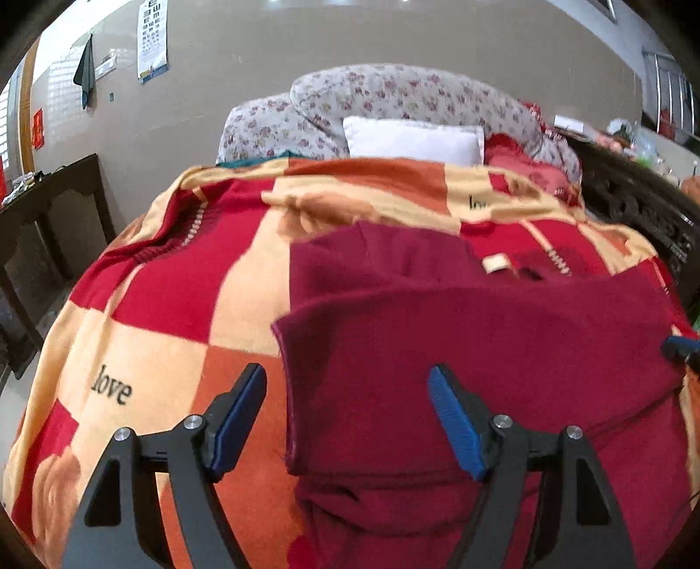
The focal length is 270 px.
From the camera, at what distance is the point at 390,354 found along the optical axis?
0.389ft

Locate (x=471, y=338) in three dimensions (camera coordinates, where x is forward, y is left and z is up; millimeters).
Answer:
(125, -62, -22)

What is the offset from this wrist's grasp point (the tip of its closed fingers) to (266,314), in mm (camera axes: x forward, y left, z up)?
(44, 55, 22)

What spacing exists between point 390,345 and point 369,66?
887 millimetres

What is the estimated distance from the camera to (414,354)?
0.119 metres

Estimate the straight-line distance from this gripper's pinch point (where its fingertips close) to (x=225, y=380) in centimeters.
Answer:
8.0

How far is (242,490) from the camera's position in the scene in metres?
0.107

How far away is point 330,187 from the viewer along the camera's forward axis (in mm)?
316

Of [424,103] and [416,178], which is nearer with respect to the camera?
[416,178]

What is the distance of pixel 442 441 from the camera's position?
0.103 m

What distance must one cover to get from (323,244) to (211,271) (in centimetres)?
10.5

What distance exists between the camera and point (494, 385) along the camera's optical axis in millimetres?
115

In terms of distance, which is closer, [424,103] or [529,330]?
[529,330]

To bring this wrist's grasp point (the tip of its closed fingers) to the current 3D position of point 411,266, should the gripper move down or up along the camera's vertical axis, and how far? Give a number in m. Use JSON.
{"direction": "up", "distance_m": 0.053}

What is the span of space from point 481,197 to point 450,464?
0.397 meters

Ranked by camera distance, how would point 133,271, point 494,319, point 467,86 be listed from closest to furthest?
1. point 494,319
2. point 133,271
3. point 467,86

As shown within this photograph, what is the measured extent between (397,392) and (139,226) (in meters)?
0.401

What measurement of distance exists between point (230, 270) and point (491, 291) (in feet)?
0.610

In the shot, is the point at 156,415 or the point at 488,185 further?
the point at 488,185

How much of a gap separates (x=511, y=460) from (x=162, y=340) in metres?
0.210

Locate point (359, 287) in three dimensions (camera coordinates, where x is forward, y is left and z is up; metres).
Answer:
(0.132, -0.005, 0.003)

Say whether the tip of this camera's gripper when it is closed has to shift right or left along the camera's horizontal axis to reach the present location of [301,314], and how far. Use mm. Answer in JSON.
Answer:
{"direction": "left", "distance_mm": 21}

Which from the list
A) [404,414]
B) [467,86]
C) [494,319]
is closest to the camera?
[404,414]

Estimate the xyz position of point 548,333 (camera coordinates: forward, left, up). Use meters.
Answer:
(0.134, -0.125, -0.024)

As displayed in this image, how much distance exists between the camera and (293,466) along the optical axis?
91 millimetres

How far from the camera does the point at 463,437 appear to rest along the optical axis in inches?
2.75

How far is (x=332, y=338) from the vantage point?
118 mm
